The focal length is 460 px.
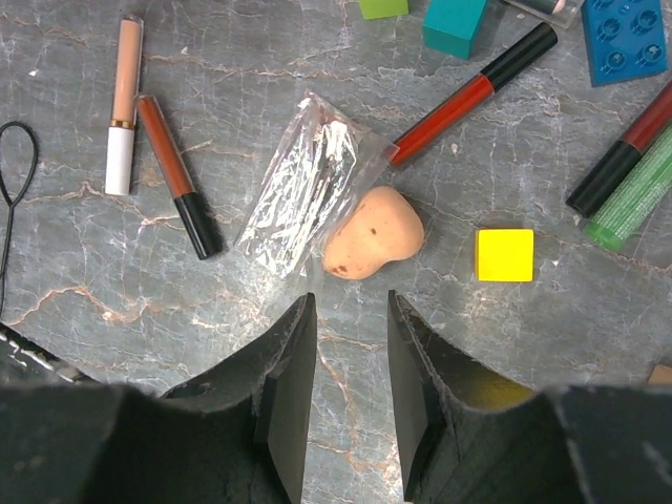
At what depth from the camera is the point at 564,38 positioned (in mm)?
225

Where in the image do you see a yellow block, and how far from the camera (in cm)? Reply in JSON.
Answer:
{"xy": [504, 255], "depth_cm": 21.3}

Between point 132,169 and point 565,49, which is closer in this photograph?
point 565,49

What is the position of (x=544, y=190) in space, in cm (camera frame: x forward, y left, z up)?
(23.1, -10.9, 3.2)

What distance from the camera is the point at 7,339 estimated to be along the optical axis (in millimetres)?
311

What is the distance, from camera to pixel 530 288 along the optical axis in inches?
9.23

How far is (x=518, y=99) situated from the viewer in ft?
0.759

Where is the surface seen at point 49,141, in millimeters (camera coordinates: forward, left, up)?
(296, 182, 71)

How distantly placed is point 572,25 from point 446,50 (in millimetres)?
63

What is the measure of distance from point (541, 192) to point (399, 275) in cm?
8.6

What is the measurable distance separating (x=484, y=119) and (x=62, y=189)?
26.1cm

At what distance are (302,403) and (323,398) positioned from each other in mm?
154

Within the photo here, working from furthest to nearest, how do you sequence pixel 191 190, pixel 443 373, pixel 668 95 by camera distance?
1. pixel 191 190
2. pixel 668 95
3. pixel 443 373

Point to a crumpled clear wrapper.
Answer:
(307, 184)

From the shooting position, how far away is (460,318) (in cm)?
24.3

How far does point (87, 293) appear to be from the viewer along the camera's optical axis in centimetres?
29.5

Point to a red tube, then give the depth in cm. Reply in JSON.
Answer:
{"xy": [469, 93], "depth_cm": 22.6}

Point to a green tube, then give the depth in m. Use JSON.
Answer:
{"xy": [648, 184], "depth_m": 0.203}

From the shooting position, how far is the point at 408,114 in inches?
9.63

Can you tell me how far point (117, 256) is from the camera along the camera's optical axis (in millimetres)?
289

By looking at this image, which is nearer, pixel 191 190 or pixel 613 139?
pixel 613 139

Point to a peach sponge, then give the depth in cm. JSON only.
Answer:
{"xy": [374, 234], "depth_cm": 21.5}
